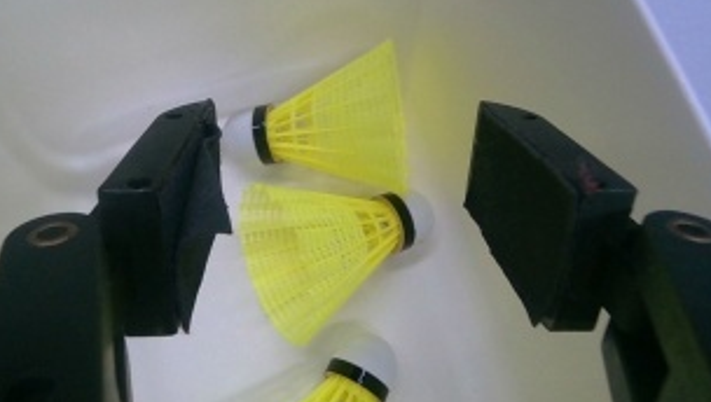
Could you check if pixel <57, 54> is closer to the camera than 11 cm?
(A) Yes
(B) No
(B) No
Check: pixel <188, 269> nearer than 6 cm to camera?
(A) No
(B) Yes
(A) No
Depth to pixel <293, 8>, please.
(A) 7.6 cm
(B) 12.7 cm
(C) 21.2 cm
(C) 21.2 cm
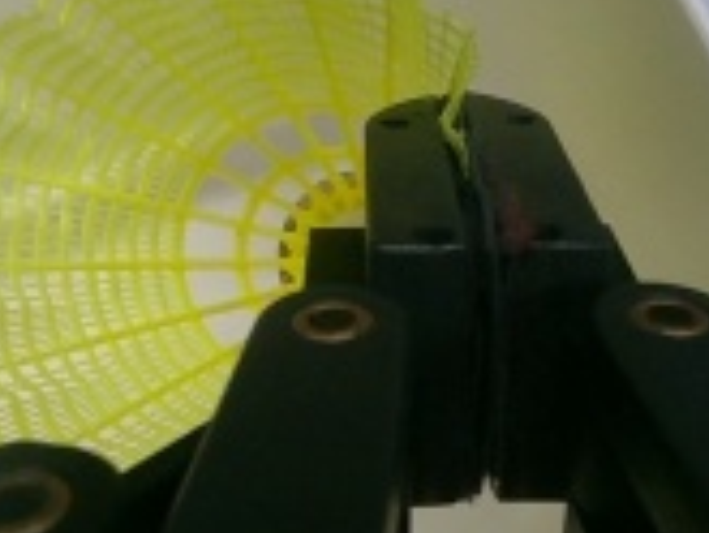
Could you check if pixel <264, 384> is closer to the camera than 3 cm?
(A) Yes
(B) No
(B) No
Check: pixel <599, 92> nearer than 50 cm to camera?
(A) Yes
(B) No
(A) Yes
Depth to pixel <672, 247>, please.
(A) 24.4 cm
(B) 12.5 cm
(A) 24.4 cm
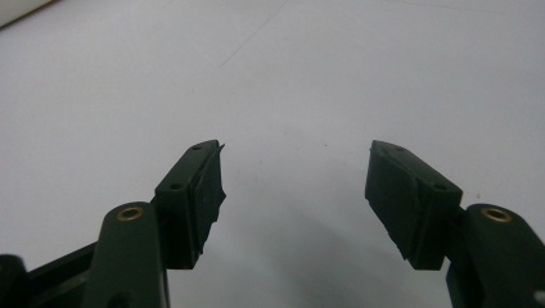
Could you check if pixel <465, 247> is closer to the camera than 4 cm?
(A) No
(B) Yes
(A) No
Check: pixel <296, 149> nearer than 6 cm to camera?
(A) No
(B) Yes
(A) No
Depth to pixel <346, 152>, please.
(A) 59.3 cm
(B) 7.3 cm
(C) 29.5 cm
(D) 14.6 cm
(D) 14.6 cm
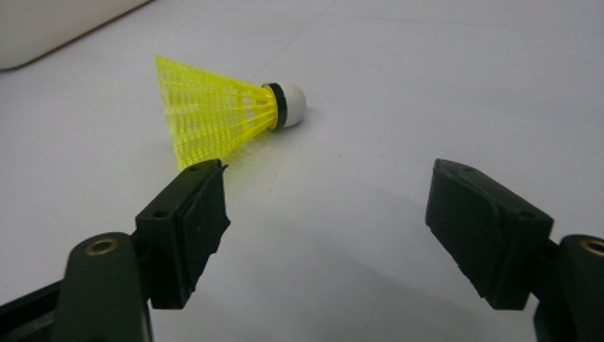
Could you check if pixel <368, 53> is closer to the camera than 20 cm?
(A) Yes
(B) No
(B) No
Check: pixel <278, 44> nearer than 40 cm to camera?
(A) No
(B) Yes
(B) Yes
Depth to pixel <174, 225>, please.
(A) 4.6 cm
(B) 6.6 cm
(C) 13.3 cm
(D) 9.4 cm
(B) 6.6 cm
